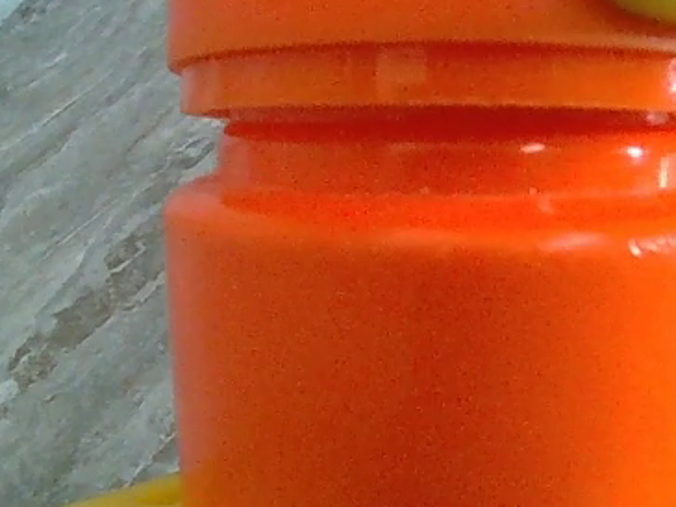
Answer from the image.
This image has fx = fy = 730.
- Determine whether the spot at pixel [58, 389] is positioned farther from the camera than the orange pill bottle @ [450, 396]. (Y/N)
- Y
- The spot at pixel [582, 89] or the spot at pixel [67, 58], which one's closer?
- The spot at pixel [582, 89]
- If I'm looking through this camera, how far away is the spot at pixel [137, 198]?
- 44.4 centimeters
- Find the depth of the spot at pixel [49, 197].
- 46.3 centimeters
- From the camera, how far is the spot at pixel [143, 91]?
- 50.4 centimeters
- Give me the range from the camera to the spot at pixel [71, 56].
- 54.7 centimeters
